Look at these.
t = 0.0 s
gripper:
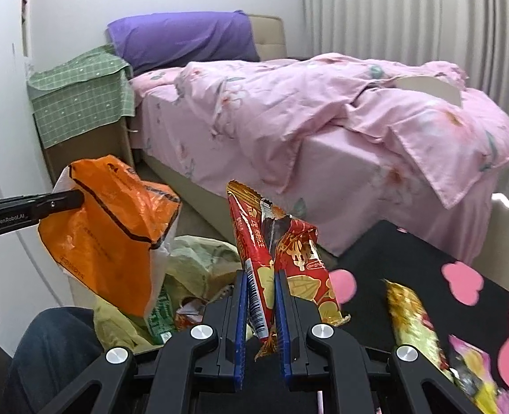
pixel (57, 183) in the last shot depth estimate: 9 inches.
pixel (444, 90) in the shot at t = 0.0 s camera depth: 20 inches.
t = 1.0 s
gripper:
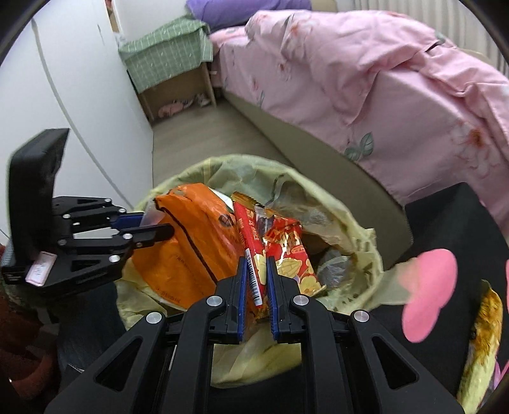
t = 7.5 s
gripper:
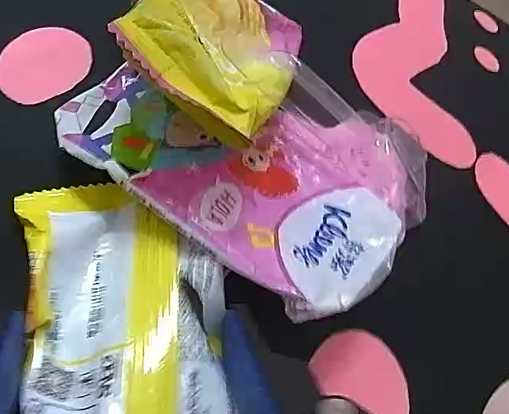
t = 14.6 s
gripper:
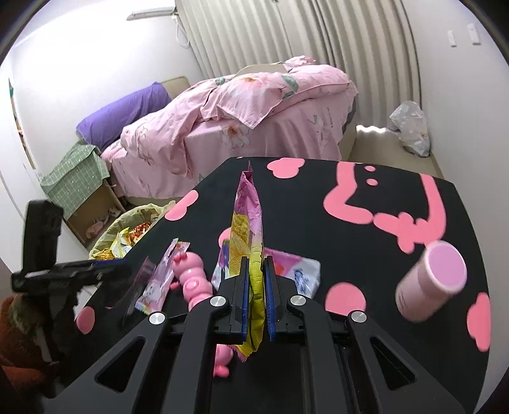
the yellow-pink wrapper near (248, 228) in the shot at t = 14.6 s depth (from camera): 5 inches.
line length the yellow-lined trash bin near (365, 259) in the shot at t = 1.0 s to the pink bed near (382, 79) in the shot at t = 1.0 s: 14 inches.
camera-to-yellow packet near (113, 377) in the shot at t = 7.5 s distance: 4 inches.
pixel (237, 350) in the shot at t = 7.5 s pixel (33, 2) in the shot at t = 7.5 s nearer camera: Pixel (237, 350) in the shot at t = 7.5 s.
